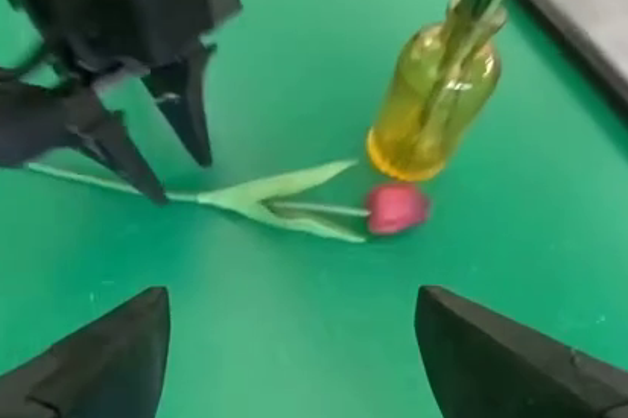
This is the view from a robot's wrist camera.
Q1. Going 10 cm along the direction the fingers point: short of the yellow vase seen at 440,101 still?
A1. yes

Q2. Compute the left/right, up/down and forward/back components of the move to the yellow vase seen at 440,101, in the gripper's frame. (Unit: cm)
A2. right by 11.4 cm, then up by 2.3 cm, then forward by 22.4 cm

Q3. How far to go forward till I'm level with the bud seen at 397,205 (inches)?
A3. about 8.7 in

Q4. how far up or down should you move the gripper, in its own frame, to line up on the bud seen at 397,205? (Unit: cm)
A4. down by 4.6 cm

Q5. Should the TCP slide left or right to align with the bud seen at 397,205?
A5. right

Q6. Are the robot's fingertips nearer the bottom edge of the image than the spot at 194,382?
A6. no

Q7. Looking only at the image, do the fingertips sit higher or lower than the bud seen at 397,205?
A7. lower

